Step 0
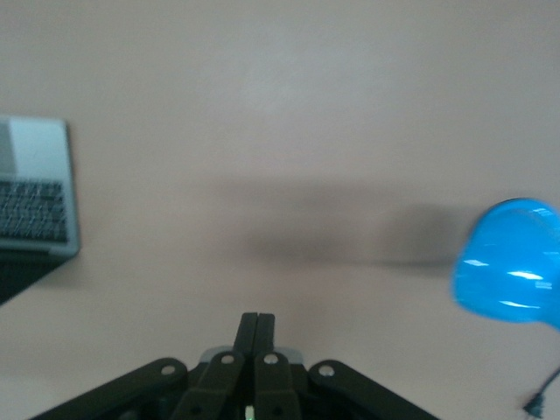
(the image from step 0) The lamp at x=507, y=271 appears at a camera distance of 29.2 cm.
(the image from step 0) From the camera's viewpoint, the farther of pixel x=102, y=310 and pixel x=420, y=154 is pixel x=102, y=310.
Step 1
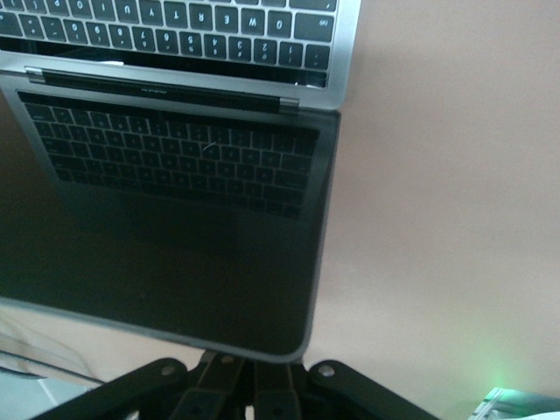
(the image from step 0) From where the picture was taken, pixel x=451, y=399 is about 60.7 cm away.
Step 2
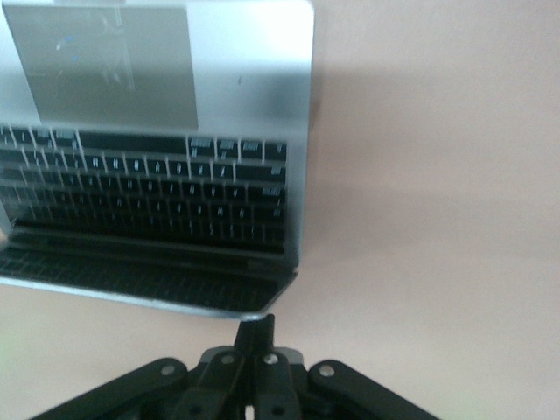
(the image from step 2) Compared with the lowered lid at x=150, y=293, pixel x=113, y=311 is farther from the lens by 11.3 cm.
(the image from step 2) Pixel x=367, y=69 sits 22.8 cm from the camera.
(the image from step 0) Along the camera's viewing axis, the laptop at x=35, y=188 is 52.4 cm out.
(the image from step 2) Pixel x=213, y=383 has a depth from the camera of 10.3 cm.
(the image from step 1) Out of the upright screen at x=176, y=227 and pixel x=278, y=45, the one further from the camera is pixel x=278, y=45.
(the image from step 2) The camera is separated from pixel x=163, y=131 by 25.9 cm.
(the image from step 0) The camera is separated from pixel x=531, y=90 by 46.9 cm.
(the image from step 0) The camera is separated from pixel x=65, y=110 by 50.0 cm.
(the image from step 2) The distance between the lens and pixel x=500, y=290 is 29.8 cm.
